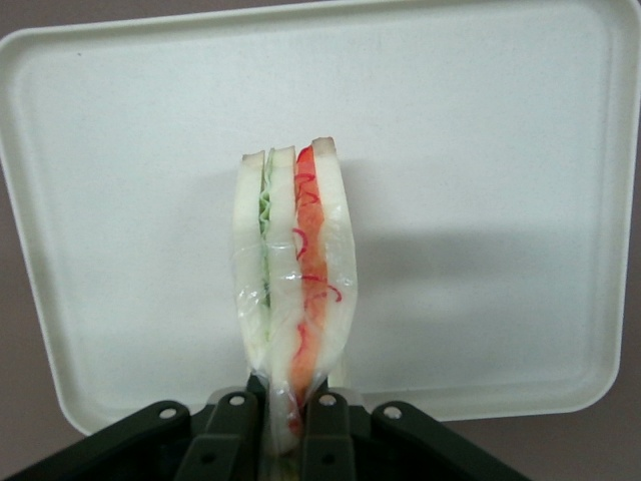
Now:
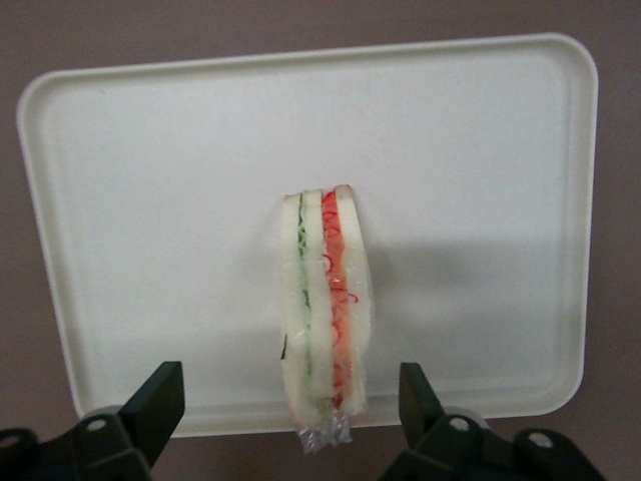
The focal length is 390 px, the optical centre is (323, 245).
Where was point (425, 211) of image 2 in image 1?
[443, 187]
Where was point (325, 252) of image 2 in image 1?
moved
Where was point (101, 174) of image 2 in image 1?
[81, 148]
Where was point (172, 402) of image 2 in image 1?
on the gripper
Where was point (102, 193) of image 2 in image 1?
[83, 170]
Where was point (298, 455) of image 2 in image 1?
hidden
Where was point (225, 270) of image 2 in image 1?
[221, 254]
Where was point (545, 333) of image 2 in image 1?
[576, 322]
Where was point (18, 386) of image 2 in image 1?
out of view
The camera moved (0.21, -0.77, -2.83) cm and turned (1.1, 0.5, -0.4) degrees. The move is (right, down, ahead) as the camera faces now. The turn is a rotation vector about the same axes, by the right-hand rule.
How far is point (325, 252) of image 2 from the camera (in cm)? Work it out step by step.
Same point in image 1: it moved, so can't triangulate
Depth by eye ≈ 21.8 cm
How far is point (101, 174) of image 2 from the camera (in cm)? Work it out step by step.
Same point in image 1: (81, 148)
Lens distortion: small
Corrected for the turn = (81, 148) rotated by (-1.1, -0.5, 0.4) degrees = (78, 154)
Disparity in x = 78 − 101 = -23 px
Pixels from centre = 78 − 323 = -245 px
Depth = (focal length × move right − pixels from centre × move ahead) ÷ disparity = (390 × 0.21 − (-245) × (-2.83)) ÷ (-23) = (81.9 − 693.35) ÷ (-23) = -611.45 ÷ (-23) = 26.6 cm
